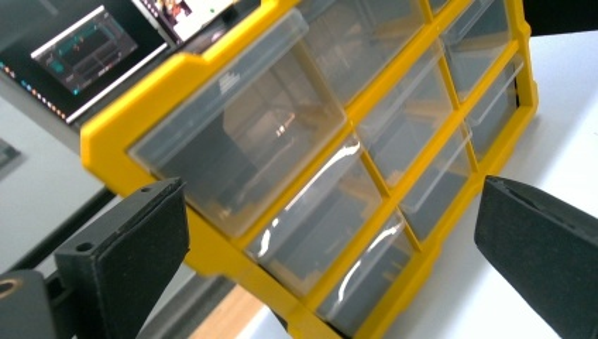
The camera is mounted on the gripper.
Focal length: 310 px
distance camera the surface at 143,301
Answer:
~69 millimetres
Check: the surface at 47,209 nearer than 2000 millimetres to camera?
Answer:
yes
Please report how much more distance separates the camera from the surface at 126,71 than from the surface at 367,110.
Answer:
~1101 millimetres
I'd like the distance from the camera to the surface at 358,92.
Answer:
~231 millimetres
Which is nearer in depth, the surface at 360,225 or the surface at 103,20?
Answer:
the surface at 360,225
